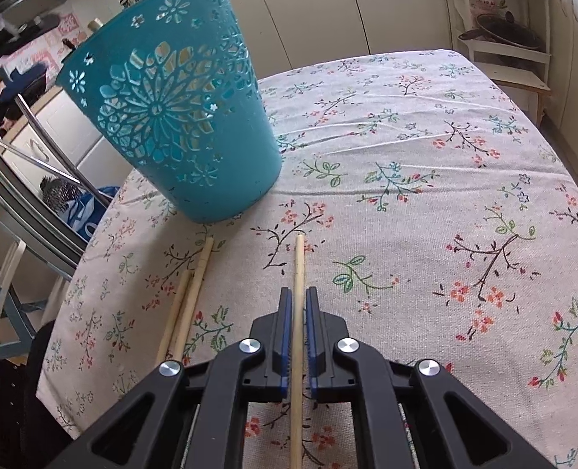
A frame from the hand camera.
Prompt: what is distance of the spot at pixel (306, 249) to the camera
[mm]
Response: Approximately 150 millimeters.

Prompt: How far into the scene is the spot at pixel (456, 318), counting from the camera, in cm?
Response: Estimated at 9.5 centimeters.

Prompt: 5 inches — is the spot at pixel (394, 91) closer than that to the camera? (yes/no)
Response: no

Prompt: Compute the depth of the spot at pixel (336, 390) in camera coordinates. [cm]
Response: About 6.3 centimeters.

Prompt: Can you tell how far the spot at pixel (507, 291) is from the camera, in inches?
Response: I'd say 3.5 inches.

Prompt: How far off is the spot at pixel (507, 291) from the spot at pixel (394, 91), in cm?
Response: About 22.4 centimeters, straight-line.

